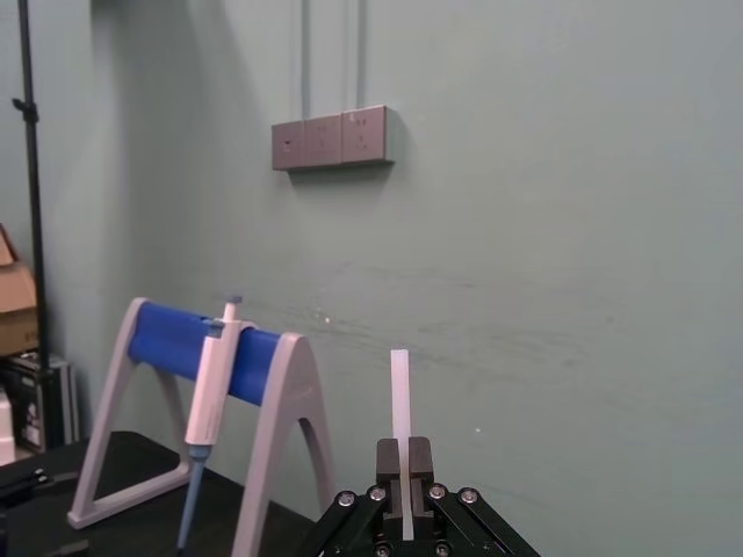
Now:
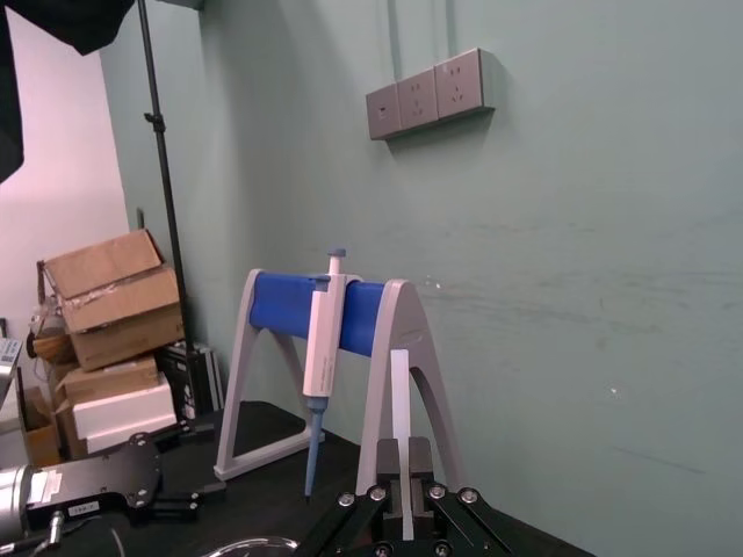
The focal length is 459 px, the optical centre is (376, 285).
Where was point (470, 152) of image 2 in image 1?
[369, 198]
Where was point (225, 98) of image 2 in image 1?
[115, 94]
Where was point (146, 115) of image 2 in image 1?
[15, 101]
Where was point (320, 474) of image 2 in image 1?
[193, 516]
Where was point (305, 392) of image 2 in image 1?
[189, 439]
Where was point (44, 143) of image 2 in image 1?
out of view
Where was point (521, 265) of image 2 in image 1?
[407, 309]
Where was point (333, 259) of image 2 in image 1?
[229, 305]
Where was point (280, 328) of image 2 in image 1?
[164, 367]
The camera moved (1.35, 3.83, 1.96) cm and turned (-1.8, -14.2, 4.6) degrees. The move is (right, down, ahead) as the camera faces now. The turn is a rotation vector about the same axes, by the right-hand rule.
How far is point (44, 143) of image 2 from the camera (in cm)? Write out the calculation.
Same point in image 1: out of view, so can't triangulate
Depth ≈ 208.2 cm
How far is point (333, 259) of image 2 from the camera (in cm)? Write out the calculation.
Same point in image 1: (229, 305)
Lens distortion: small
Without the rotation = (229, 305) rotated by (1.8, 14.2, -4.6) degrees = (349, 297)
Disparity in y = 297 − 259 = 38 px
Pixels from centre = 297 − 285 = 12 px
Depth = (focal length × move down − pixels from centre × move ahead) ÷ disparity = (459 × 3.83 − 12 × 1.96) ÷ 38 = (1757.97 − 23.52) ÷ 38 = 1734.45 ÷ 38 = 45.6 cm
